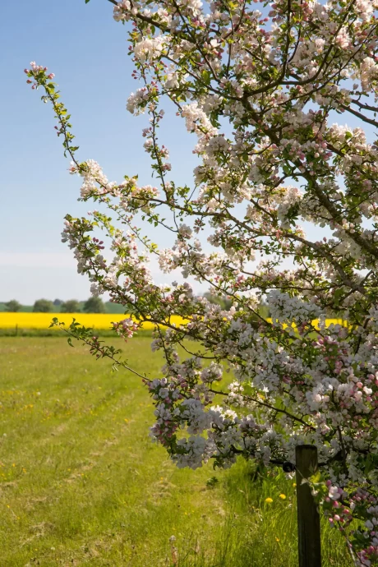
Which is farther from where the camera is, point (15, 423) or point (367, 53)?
point (15, 423)

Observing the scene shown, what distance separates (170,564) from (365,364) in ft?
11.0

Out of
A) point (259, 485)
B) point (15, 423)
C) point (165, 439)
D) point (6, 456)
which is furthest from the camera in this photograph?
point (15, 423)

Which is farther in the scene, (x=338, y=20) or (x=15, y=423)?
(x=15, y=423)

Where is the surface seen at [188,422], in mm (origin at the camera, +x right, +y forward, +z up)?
(-3, 3936, -1117)

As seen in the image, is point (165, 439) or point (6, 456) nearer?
point (165, 439)

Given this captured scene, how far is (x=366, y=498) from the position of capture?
3.31m

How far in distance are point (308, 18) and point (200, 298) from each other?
117 inches

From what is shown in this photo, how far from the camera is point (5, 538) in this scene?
6.64 m

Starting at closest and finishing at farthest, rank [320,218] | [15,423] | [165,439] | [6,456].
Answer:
[165,439], [320,218], [6,456], [15,423]

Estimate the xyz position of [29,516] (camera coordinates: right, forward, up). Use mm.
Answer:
(-2338, 7215, -3425)

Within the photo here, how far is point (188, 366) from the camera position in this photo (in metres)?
5.23

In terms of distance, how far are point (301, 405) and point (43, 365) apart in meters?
18.9

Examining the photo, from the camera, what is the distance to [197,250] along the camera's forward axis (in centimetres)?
603

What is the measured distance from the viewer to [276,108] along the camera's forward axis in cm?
450

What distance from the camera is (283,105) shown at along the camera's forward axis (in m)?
4.47

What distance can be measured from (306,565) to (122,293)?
3.05 metres

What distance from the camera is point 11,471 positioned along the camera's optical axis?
8930 mm

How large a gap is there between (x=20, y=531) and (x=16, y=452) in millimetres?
3557

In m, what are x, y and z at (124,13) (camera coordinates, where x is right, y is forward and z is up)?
(-0.53, 4.01, 2.20)

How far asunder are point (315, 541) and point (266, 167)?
332 cm

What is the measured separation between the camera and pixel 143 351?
2764 cm

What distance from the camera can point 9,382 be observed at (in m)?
17.3
